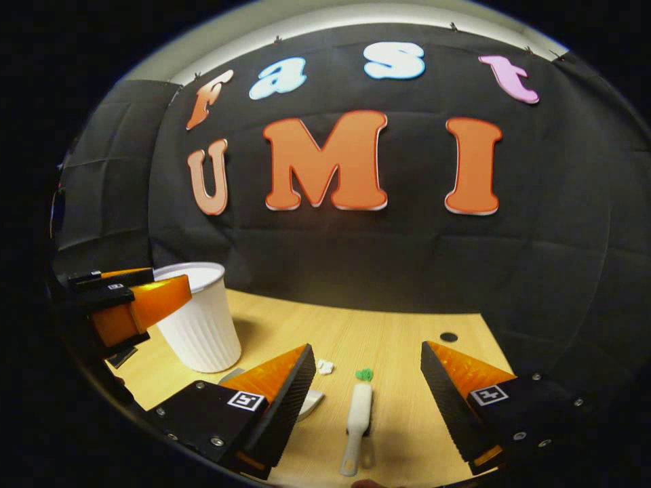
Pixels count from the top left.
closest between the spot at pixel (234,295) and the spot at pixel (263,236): The spot at pixel (263,236)
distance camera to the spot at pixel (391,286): 59 cm
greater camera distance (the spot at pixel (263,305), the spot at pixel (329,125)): The spot at pixel (263,305)
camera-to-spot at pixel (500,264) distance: 46 cm
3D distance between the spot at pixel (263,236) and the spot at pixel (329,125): 41 cm
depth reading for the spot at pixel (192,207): 72 cm
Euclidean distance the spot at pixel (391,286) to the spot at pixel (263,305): 43 cm
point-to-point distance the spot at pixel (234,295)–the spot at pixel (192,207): 42 cm
